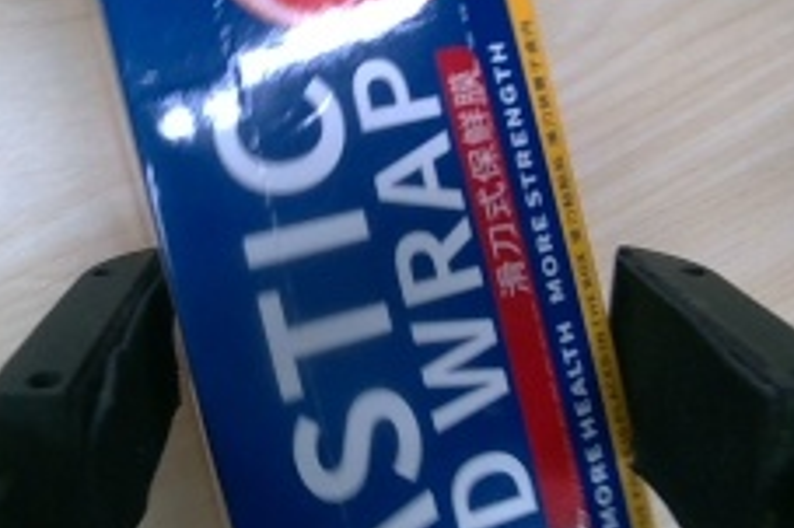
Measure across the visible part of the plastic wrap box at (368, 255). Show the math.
True size ≈ 4.8 cm
Edge pixels: (172, 303), (580, 205)
Size in pixels = √((580 − 172)² + (303 − 205)²) = 420 px
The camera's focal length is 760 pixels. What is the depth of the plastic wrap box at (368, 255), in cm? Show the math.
Depth = focal length × true size / size in pixels = 760 × 4.8 / 420 = 8.7 cm
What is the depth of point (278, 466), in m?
0.082
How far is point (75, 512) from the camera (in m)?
0.070
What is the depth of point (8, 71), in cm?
12.3
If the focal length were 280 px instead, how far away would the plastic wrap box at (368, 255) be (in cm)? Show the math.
Depth = focal length × true size / size in pixels = 280 × 4.8 / 420 = 3.2 cm
